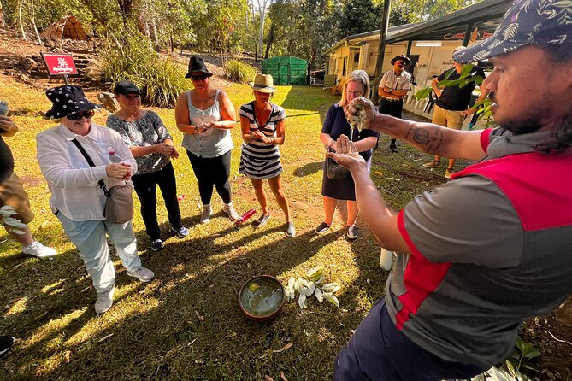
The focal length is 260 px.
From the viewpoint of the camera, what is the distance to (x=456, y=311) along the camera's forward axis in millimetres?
1058

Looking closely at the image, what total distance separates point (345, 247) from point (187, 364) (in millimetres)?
2401

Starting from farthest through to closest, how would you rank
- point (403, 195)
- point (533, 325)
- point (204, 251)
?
point (403, 195)
point (204, 251)
point (533, 325)

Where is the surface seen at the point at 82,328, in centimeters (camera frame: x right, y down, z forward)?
(-208, 141, 263)

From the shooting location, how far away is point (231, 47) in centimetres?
3312

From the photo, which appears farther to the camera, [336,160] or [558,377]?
[558,377]

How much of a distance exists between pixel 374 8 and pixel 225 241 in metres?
29.0

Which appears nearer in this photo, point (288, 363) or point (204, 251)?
point (288, 363)

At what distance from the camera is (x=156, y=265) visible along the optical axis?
11.2 feet

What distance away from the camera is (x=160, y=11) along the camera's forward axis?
15664 mm

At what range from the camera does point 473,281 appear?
0.96 meters

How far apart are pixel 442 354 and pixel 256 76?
3117 millimetres

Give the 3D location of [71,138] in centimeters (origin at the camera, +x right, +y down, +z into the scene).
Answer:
(-187, -45, 224)

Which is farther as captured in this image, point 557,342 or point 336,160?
point 557,342

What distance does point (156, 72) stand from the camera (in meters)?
10.3

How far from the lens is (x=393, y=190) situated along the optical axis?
5152mm

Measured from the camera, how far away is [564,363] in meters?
2.12

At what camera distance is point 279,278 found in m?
3.25

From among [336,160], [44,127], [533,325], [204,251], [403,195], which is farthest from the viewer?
[44,127]

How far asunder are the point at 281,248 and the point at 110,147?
95.0 inches

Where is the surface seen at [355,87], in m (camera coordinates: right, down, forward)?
(0.79, -1.18, 2.95)

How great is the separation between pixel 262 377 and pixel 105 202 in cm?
221

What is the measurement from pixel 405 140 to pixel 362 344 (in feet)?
4.71
